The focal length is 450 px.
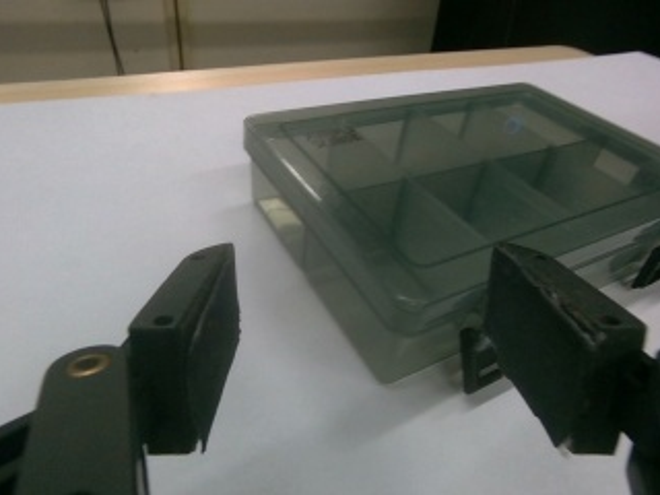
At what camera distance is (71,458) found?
0.166 feet

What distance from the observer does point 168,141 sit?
278 millimetres

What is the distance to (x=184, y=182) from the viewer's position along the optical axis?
0.805ft

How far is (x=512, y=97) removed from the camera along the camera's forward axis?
28.5cm

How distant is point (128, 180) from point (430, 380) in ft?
0.612

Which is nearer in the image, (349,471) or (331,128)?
(349,471)

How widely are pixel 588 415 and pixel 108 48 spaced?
4.782ft

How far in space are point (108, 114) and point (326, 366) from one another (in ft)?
0.779

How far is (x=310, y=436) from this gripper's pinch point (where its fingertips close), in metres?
0.063

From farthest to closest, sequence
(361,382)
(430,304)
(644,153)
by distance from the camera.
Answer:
(644,153) → (361,382) → (430,304)

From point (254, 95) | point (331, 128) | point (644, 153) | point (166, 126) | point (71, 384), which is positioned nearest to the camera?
point (71, 384)

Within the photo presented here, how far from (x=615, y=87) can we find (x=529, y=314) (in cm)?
48.8

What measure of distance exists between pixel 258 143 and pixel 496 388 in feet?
0.457

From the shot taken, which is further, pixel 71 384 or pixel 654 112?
pixel 654 112

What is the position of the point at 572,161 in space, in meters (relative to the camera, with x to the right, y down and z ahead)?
(0.136, -0.048, 0.254)

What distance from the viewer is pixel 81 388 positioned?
61mm

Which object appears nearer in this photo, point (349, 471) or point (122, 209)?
point (349, 471)

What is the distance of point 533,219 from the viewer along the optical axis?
0.638 feet

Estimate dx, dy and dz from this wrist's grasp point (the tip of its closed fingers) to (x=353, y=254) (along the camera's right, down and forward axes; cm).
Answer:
(0.1, -0.5, 3.4)

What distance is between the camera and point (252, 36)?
1444 mm

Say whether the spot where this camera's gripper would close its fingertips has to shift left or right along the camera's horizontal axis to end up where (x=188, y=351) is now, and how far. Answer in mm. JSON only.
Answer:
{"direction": "left", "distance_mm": 29}

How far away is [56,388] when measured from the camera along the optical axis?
61mm

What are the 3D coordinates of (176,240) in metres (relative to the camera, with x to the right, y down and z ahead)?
(-0.072, -0.003, 0.209)

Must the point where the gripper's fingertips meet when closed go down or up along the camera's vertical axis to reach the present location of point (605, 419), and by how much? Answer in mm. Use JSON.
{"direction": "down", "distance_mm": 19}

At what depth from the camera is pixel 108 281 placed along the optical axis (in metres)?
0.185

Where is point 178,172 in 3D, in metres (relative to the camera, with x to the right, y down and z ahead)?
(-0.087, -0.043, 0.253)

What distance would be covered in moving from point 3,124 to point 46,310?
17.0 cm
